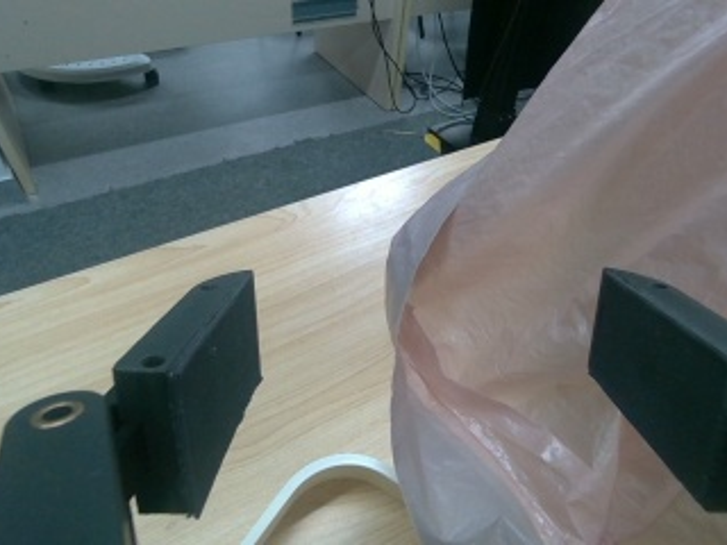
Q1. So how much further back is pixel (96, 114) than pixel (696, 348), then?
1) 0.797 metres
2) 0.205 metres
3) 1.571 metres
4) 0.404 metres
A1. 3

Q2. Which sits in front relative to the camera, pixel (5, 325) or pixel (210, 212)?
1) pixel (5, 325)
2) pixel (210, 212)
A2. 1

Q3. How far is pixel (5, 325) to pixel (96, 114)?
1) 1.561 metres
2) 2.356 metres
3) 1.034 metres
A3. 1

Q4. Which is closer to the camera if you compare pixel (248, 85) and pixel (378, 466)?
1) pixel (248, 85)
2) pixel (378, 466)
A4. 2

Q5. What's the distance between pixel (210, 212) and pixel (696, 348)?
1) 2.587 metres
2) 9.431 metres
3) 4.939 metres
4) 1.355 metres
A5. 4

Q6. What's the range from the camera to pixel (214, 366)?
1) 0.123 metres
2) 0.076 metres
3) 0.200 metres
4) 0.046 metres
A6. 2

